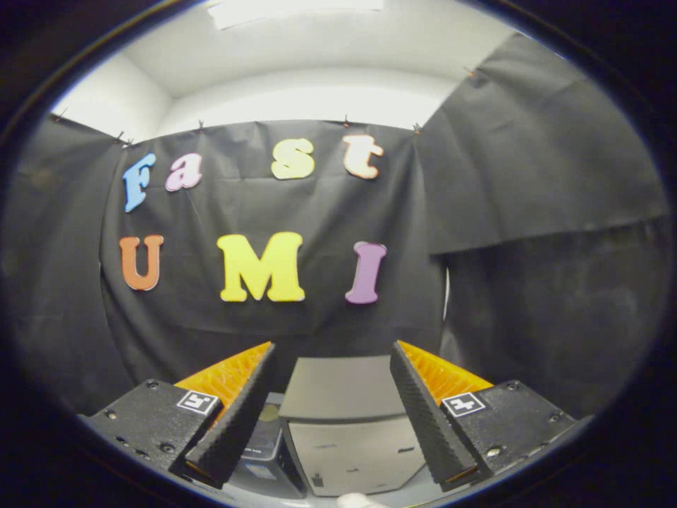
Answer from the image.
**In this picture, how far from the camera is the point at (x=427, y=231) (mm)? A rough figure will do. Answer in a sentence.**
Relative to the camera, the point at (x=427, y=231) sits at a depth of 927 mm.

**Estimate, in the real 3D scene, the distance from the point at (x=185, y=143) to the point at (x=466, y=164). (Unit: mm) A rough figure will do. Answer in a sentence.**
The point at (x=466, y=164) lies at a distance from the point at (x=185, y=143) of about 1333 mm.

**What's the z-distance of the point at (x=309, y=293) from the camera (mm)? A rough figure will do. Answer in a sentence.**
From the lens, the point at (x=309, y=293) is about 904 mm away.

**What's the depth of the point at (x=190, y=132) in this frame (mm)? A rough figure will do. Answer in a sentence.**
The point at (x=190, y=132) is at a depth of 872 mm.

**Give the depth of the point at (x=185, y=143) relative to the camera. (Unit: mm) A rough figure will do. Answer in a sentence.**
The camera sees the point at (x=185, y=143) at a depth of 865 mm.

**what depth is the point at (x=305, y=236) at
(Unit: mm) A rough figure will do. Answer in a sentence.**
The point at (x=305, y=236) has a depth from the camera of 900 mm.

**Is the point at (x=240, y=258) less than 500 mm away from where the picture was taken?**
no

